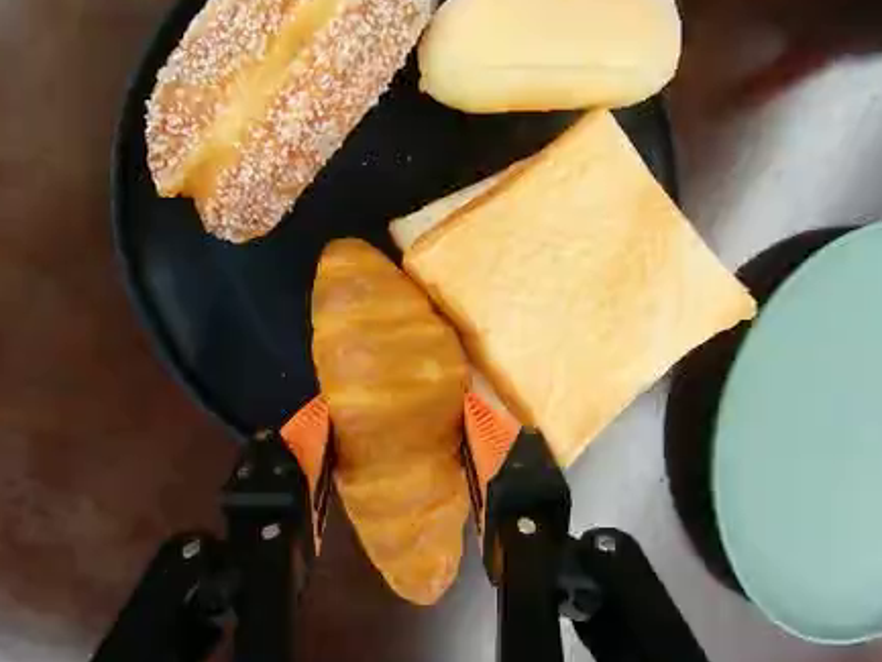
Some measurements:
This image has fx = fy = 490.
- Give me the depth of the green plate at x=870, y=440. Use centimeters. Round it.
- 29 centimeters
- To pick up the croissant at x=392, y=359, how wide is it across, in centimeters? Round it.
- 5 centimeters
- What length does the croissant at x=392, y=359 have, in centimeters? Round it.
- 14 centimeters
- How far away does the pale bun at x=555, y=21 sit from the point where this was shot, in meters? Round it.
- 0.18 meters
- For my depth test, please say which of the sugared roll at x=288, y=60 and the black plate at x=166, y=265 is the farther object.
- the black plate
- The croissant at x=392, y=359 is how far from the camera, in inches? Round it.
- 7 inches
